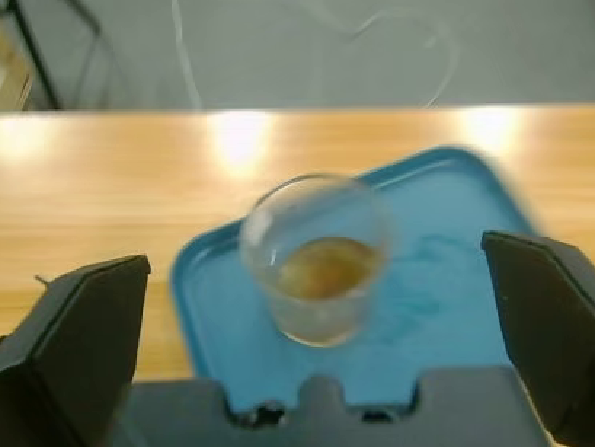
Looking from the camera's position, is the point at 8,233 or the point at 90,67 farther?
the point at 90,67

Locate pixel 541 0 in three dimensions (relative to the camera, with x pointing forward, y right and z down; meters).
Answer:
(1.552, 0.826, -0.744)

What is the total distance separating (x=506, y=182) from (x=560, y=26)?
59.01 inches

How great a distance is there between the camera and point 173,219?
318 mm

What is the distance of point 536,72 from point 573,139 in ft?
4.076

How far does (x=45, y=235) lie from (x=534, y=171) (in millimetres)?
357

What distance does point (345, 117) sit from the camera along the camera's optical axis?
1.161ft

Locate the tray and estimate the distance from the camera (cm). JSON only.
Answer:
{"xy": [451, 312], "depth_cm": 26.7}

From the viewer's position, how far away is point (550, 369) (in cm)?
8.3

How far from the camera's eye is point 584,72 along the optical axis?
4.487 ft

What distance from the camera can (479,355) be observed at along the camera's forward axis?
25.1 centimetres

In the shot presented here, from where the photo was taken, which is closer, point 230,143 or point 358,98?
point 230,143

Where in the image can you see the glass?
[336, 312]

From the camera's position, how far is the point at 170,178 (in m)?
0.336

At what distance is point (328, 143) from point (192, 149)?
105 mm

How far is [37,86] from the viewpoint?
1272 mm

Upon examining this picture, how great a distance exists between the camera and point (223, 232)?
0.301m

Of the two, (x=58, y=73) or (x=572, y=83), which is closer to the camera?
(x=572, y=83)

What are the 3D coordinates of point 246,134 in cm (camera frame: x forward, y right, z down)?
(35.2, -4.0, -6.8)
